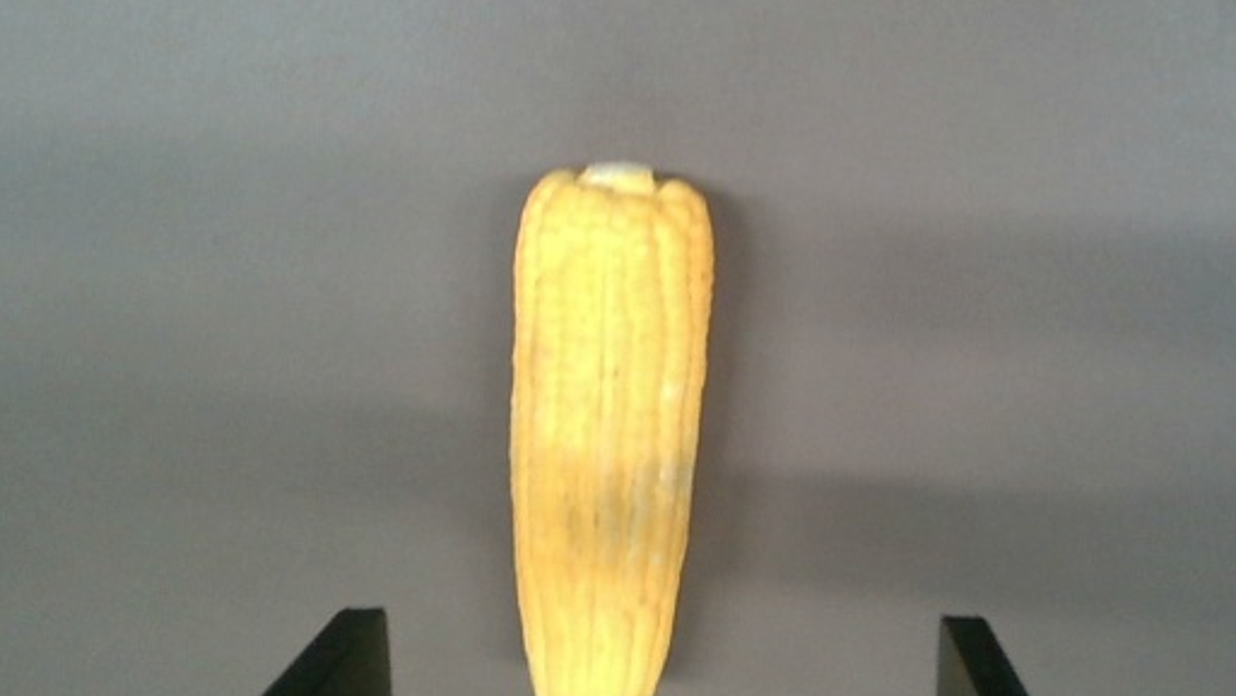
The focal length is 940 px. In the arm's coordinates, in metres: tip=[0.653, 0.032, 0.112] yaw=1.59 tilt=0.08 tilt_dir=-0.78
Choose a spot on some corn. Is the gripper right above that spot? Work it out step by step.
Corn: at (610, 441)
Going straight down, the gripper lands at: (715, 434)
Error right in the image ≈ -0.023 m
Error up in the image ≈ 0.012 m
Image right, in the arm's axes = (cos(yaw), sin(yaw)) = (cos(1.59), sin(1.59)) = (-0.019, 1.000)
Image up, in the arm's axes = (-sin(yaw), cos(yaw)) = (-1.000, -0.019)
Move = error right · image right + error up · image up = -0.023 · (-0.019, 1.000) + 0.012 · (-1.000, -0.019) = (-0.012, -0.023) m
Goal = tip + move = (0.653, 0.032) + (-0.012, -0.023) = (0.641, 0.009) m
Distance to move = √((-0.012)² + (-0.023)²) = 0.026 m
Lined up (within 0.02 m)? 0.026 ≥ 0.02, so no
